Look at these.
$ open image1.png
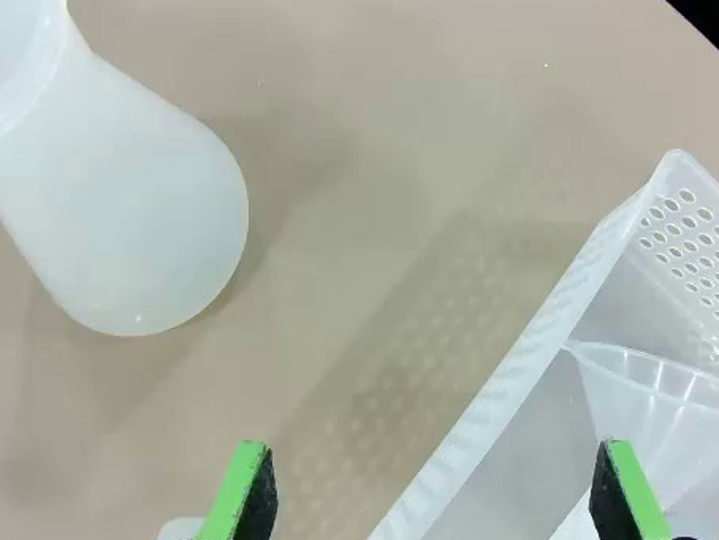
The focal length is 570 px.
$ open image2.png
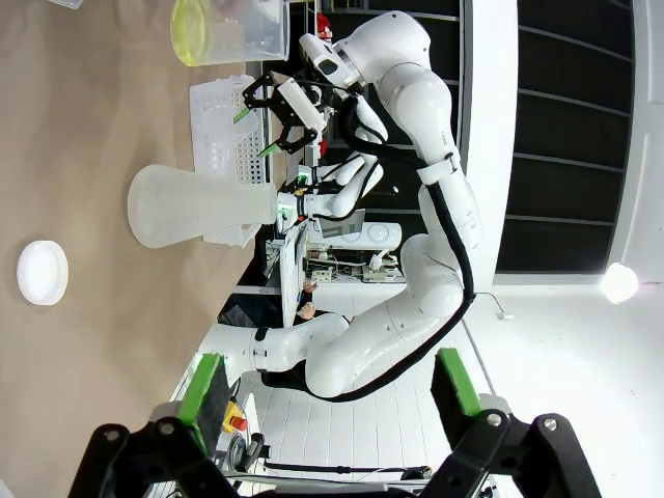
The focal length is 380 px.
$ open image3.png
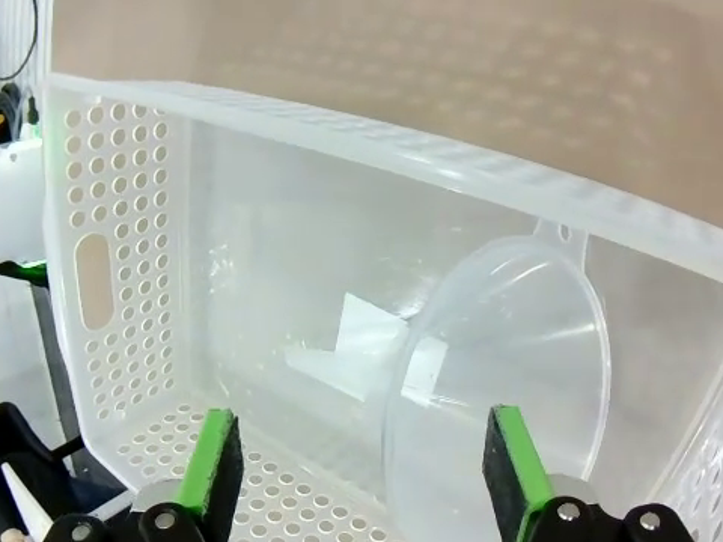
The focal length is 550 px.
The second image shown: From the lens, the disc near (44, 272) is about 23.9 centimetres away.
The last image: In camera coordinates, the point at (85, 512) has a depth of 167.8 centimetres.
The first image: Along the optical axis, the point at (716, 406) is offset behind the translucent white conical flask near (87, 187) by 12.5 centimetres.
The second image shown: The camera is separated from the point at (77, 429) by 27.2 centimetres.
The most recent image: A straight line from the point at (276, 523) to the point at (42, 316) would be 277.0 centimetres long.
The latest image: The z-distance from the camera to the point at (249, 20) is 22.1 centimetres.
